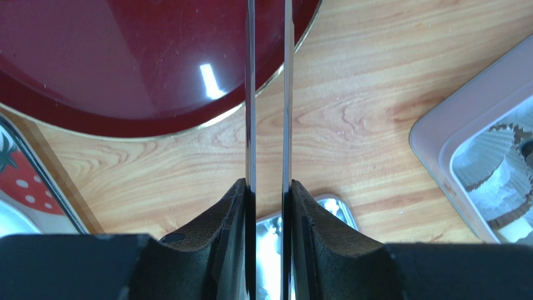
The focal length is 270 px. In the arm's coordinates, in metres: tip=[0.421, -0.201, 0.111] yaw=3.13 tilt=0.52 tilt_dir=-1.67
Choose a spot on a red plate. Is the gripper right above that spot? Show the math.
Red plate: pixel (94, 62)
Spot straight below the gripper: (264, 135)
Gap right in the image ≈ -0.133 m
Gap up in the image ≈ 0.060 m
Image right, in the arm's axes = (cos(yaw), sin(yaw)) = (cos(3.13), sin(3.13)) = (-1.000, 0.012)
Image up, in the arm's axes = (-sin(yaw), cos(yaw)) = (-0.012, -1.000)
Move = gap right × image right + gap up × image up = -0.133 × (-1.000, 0.012) + 0.060 × (-0.012, -1.000) = (0.132, -0.062) m
New position = tip + move = (0.421, -0.201) + (0.132, -0.062) = (0.553, -0.263) m
Length of the move = √(0.132² + (-0.062)²) = 0.146 m
Lined up (within 0.02 m)? 0.146 ≥ 0.02, so no
